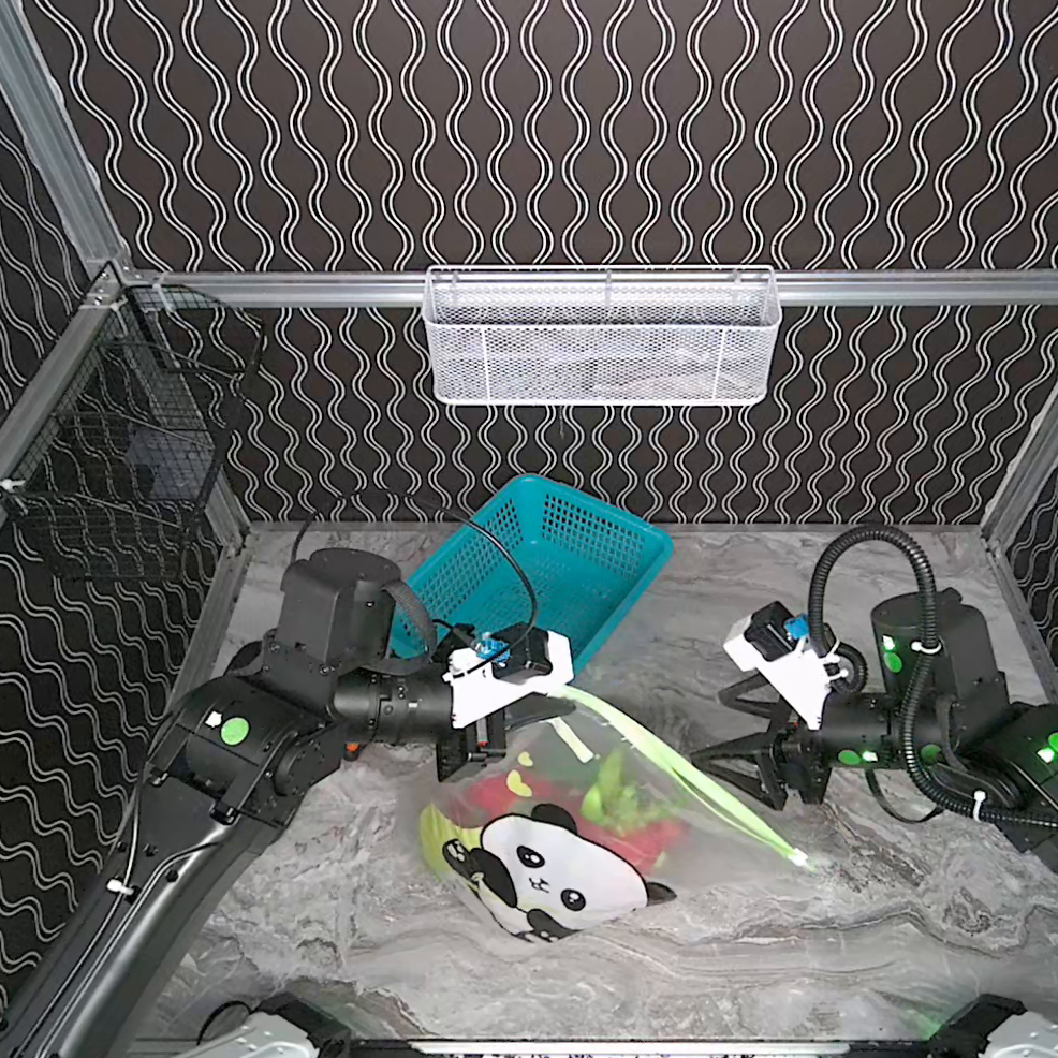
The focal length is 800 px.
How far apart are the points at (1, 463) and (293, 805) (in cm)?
51.1
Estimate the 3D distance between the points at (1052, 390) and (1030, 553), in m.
0.246
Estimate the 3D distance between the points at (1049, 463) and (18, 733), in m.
1.312
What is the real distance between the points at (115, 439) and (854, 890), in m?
1.010
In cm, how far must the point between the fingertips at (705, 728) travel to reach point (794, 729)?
10.1
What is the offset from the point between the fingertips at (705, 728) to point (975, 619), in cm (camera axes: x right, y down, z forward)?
14.6, -9.3, -16.5
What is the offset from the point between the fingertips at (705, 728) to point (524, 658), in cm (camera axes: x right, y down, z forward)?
-14.1, -7.0, -19.3
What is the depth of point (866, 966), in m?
0.836
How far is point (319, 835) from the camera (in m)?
0.930
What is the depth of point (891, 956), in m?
0.845
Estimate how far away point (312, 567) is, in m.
0.477
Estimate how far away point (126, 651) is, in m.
0.983
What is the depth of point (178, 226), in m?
0.919
